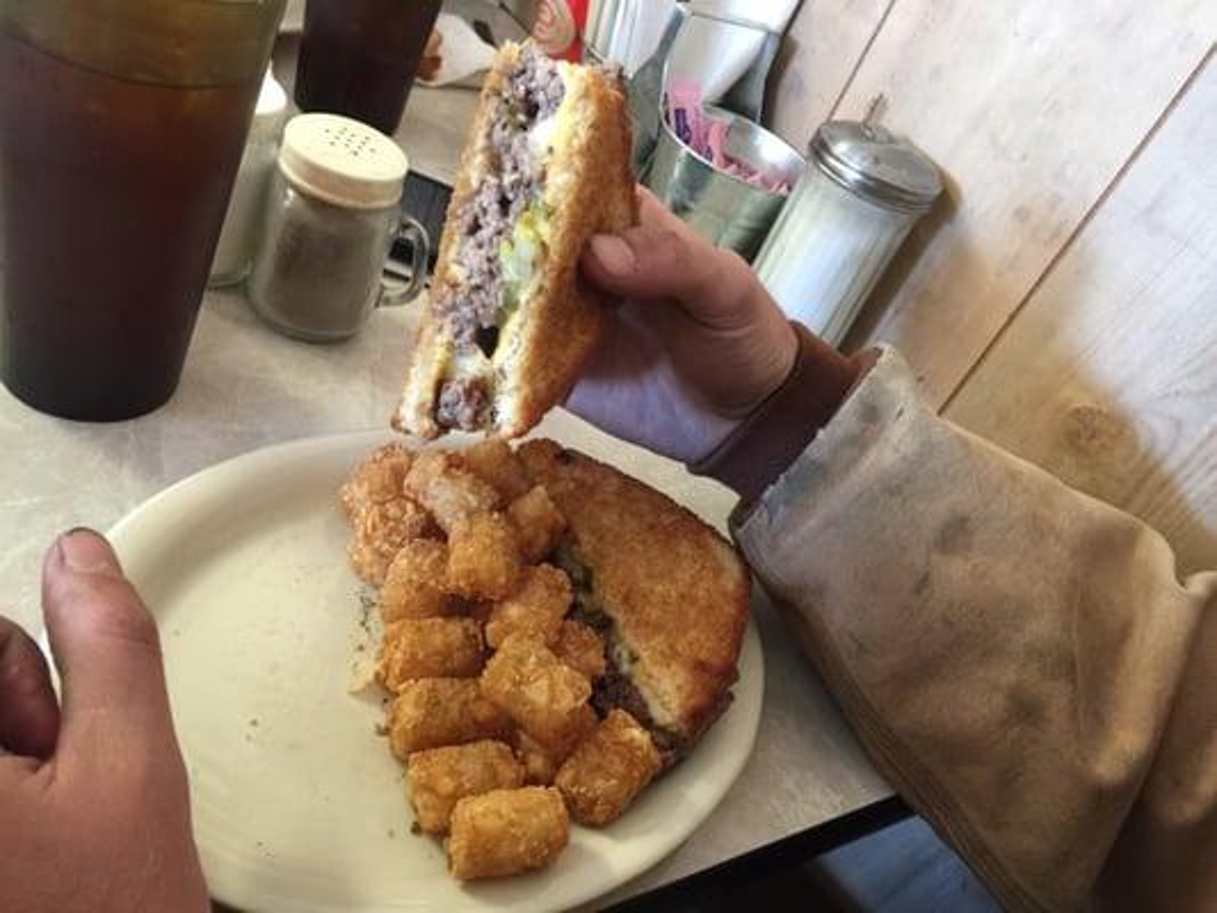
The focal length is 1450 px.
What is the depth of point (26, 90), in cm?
43.0
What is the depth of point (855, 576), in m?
0.510
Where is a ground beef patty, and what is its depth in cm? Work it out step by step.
Pixel: (494, 229)
Opposite edges: (448, 425), (535, 51)
Size in pixels = sqrt((535 - 448)^2 + (425 - 51)^2) = 384 px
Actual size ≈ 13.1 cm
Distance = focal length * actual size / size in pixels = 1450 * 13.1 / 384 = 49.5 cm
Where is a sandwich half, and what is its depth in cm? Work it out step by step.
Pixel: (521, 249)
Opposite edges: (471, 427), (571, 67)
Size in pixels = sqrt((571 - 471)^2 + (427 - 67)^2) = 374 px
Actual size ≈ 12.6 cm
Distance = focal length * actual size / size in pixels = 1450 * 12.6 / 374 = 48.9 cm
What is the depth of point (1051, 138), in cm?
70.7
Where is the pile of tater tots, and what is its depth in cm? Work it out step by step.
Pixel: (489, 660)
Opposite edges: (421, 450), (549, 861)
Size in pixels = sqrt((549 - 421)^2 + (861 - 450)^2) = 430 px
Actual size ≈ 14.0 cm
Distance = focal length * actual size / size in pixels = 1450 * 14.0 / 430 = 47.2 cm
